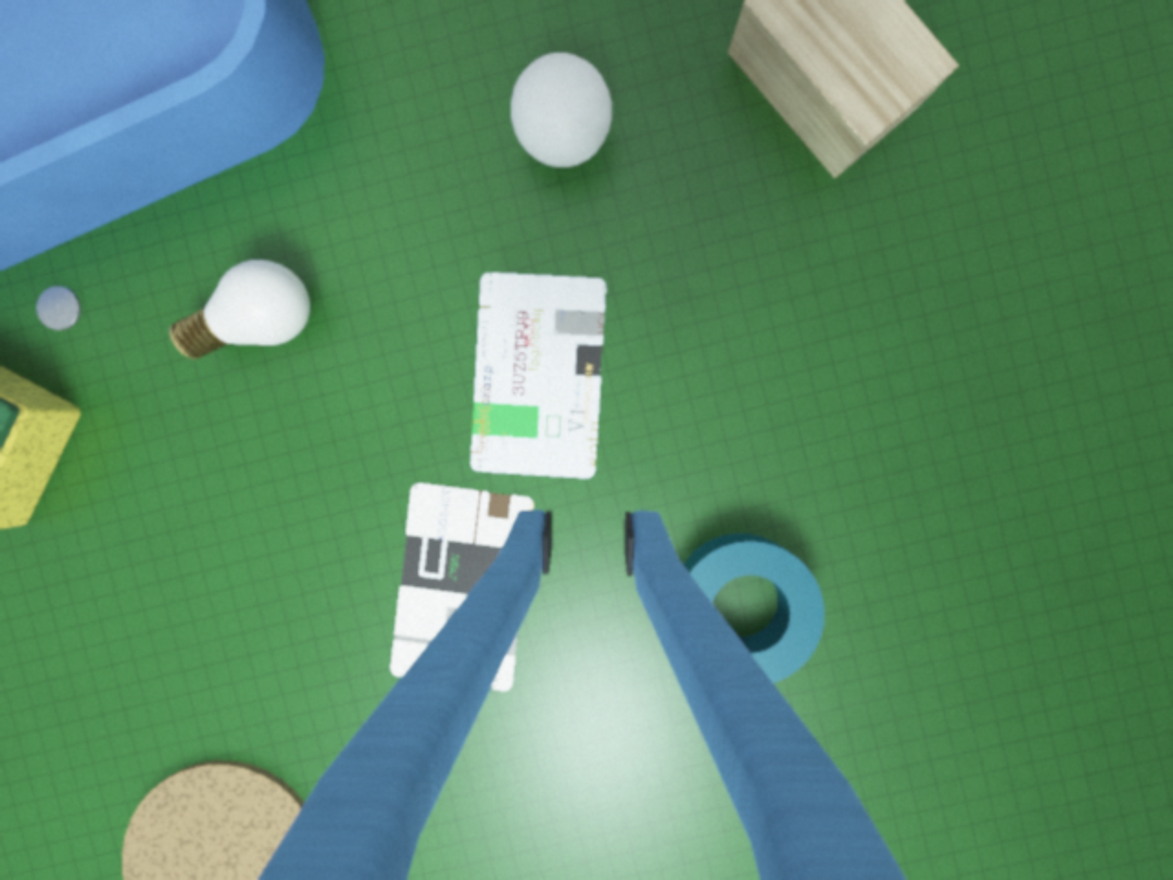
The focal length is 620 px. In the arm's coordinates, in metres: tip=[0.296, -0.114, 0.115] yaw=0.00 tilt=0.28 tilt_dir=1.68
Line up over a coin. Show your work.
Coin: at (59, 308)
Spot straight below the gripper: (596, 488)
Offset right in the picture: about -0.239 m
Offset up in the picture: about 0.077 m
Picture right, in the arm's axes = (cos(yaw), sin(yaw)) = (cos(0.00), sin(0.00)) = (1.000, 0.000)
Picture up, in the arm's axes = (-sin(yaw), cos(yaw)) = (0.000, 1.000)
Move = offset right * picture right + offset up * picture up = -0.239 * (1.000, 0.000) + 0.077 * (0.000, 1.000) = (-0.239, 0.077) m
Target = tip + move = (0.296, -0.114) + (-0.239, 0.077) = (0.057, -0.037) m
Length of the move = sqrt((-0.239)^2 + 0.077^2) = 0.251 m
Lined up already (within 0.02 m)? 0.251 >= 0.02, so no
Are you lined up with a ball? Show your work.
Ball: at (561, 110)
Spot straight below the gripper: (596, 488)
Offset right in the picture: about -0.014 m
Offset up in the picture: about 0.143 m
Picture right, in the arm's axes = (cos(yaw), sin(yaw)) = (cos(0.00), sin(0.00)) = (1.000, 0.000)
Picture up, in the arm's axes = (-sin(yaw), cos(yaw)) = (0.000, 1.000)
Move = offset right * picture right + offset up * picture up = -0.014 * (1.000, 0.000) + 0.143 * (0.000, 1.000) = (-0.014, 0.143) m
Target = tip + move = (0.296, -0.114) + (-0.014, 0.143) = (0.282, 0.029) m
Length of the move = sqrt((-0.014)^2 + 0.143^2) = 0.144 m
Lined up (within 0.02 m)? 0.144 >= 0.02, so no
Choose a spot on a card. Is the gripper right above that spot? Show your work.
Card: at (537, 374)
Spot straight below the gripper: (596, 488)
Offset right in the picture: about -0.026 m
Offset up in the picture: about 0.049 m
Picture right, in the arm's axes = (cos(yaw), sin(yaw)) = (cos(0.00), sin(0.00)) = (1.000, 0.000)
Picture up, in the arm's axes = (-sin(yaw), cos(yaw)) = (0.000, 1.000)
Move = offset right * picture right + offset up * picture up = -0.026 * (1.000, 0.000) + 0.049 * (0.000, 1.000) = (-0.026, 0.049) m
Target = tip + move = (0.296, -0.114) + (-0.026, 0.049) = (0.270, -0.065) m
Length of the move = sqrt((-0.026)^2 + 0.049^2) = 0.055 m
Lined up (within 0.02 m)? 0.055 >= 0.02, so no
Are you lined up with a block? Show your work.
Block: at (840, 68)
Spot straight below the gripper: (596, 488)
Offset right in the picture: about 0.090 m
Offset up in the picture: about 0.161 m
Picture right, in the arm's axes = (cos(yaw), sin(yaw)) = (cos(0.00), sin(0.00)) = (1.000, 0.000)
Picture up, in the arm's axes = (-sin(yaw), cos(yaw)) = (0.000, 1.000)
Move = offset right * picture right + offset up * picture up = 0.090 * (1.000, 0.000) + 0.161 * (0.000, 1.000) = (0.090, 0.161) m
Target = tip + move = (0.296, -0.114) + (0.090, 0.161) = (0.386, 0.047) m
Length of the move = sqrt(0.090^2 + 0.161^2) = 0.184 m
Lined up (within 0.02 m)? 0.184 >= 0.02, so no
